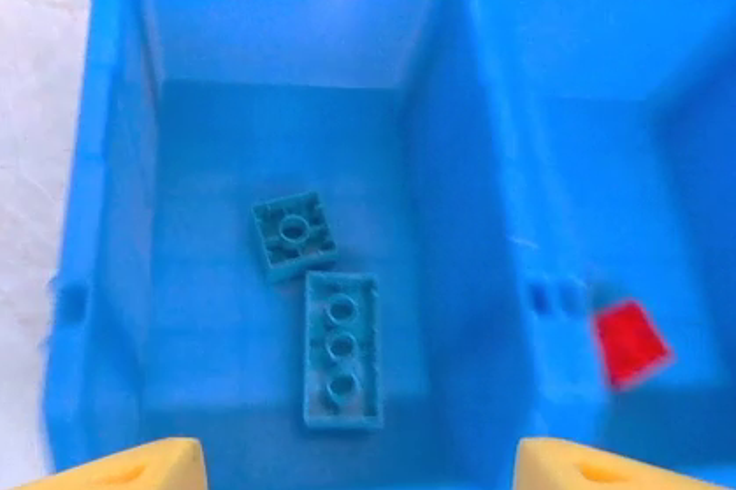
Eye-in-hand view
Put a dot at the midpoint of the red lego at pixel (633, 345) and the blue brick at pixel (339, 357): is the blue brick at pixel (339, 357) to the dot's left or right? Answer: left
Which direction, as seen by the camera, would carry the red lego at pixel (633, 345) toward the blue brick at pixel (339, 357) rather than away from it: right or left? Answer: left
